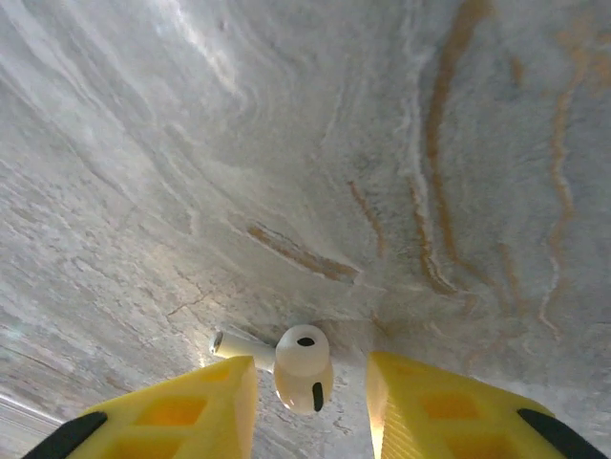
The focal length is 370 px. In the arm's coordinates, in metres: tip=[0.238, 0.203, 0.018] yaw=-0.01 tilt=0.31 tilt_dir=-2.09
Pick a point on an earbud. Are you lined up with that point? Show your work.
Earbud: pixel (304, 368)
Spot straight below the gripper: (311, 371)
Offset right in the picture ≈ -0.002 m
Offset up in the picture ≈ 0.002 m
Picture right, in the arm's axes = (cos(yaw), sin(yaw)) = (cos(-0.01), sin(-0.01)) = (1.000, -0.010)
Picture up, in the arm's axes = (-sin(yaw), cos(yaw)) = (0.010, 1.000)
Move = offset right × picture right + offset up × picture up = -0.002 × (1.000, -0.010) + 0.002 × (0.010, 1.000) = (-0.002, 0.002) m
Target = tip + move = (0.238, 0.203) + (-0.002, 0.002) = (0.236, 0.205) m
Length of the move = √((-0.002)² + 0.002²) = 0.003 m
Lined up (within 0.02 m)? 0.003 < 0.02, so yes
